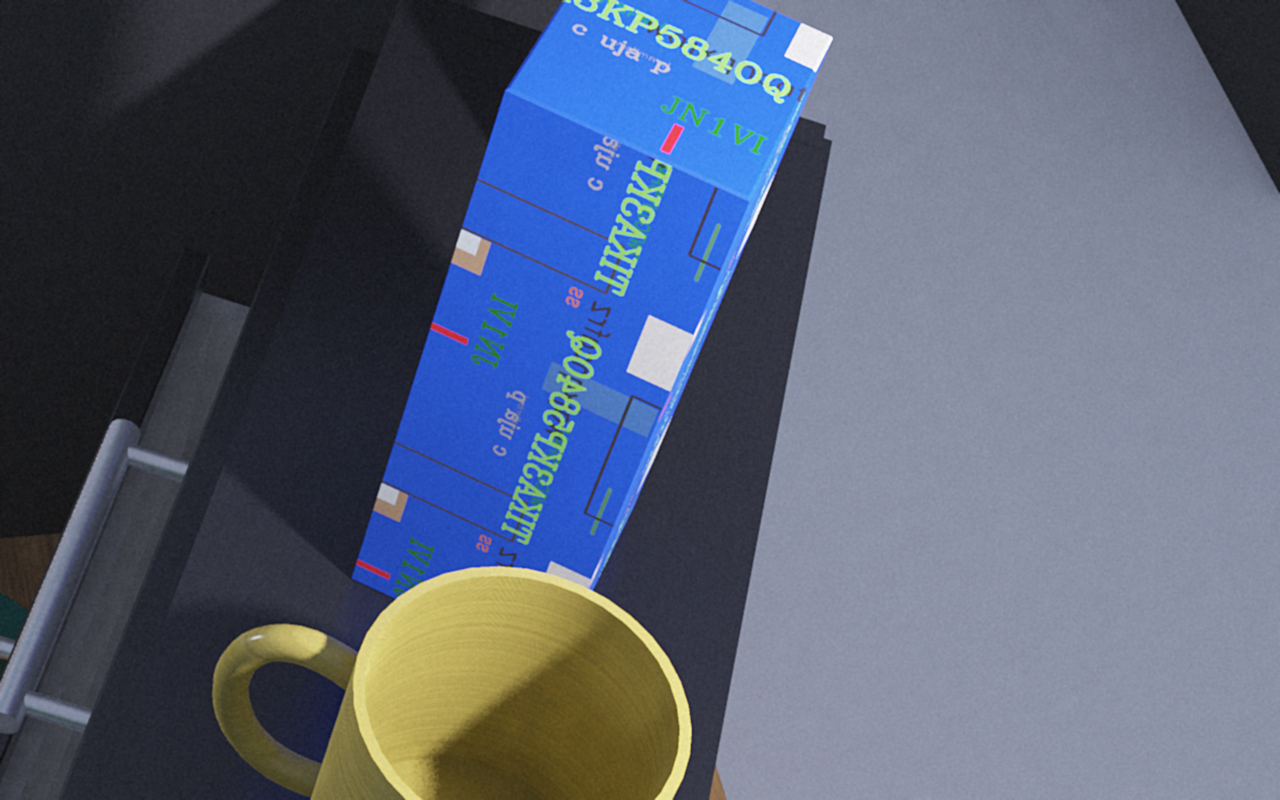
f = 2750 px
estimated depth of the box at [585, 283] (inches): 29.1
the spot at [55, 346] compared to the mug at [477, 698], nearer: mug at [477, 698]
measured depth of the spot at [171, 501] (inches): 46.7
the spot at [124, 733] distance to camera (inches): 31.3
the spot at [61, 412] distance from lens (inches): 50.2
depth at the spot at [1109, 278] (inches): 110.7
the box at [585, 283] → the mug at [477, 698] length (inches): 5.2
